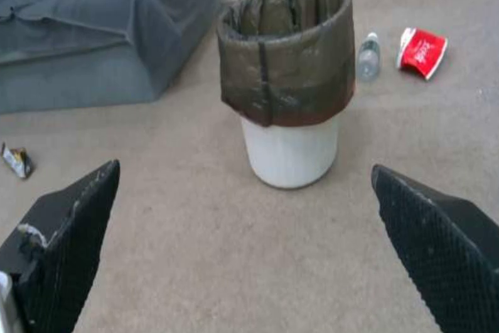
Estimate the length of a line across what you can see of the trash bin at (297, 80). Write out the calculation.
Physical size ≈ 23.6 cm
Opposite edges: (222, 86), (354, 77)
Size in pixels = sqrt((354 - 222)^2 + (86 - 77)^2) = 132 px
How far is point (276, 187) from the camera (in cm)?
65.4
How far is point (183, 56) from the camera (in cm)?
121.3
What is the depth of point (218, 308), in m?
0.502
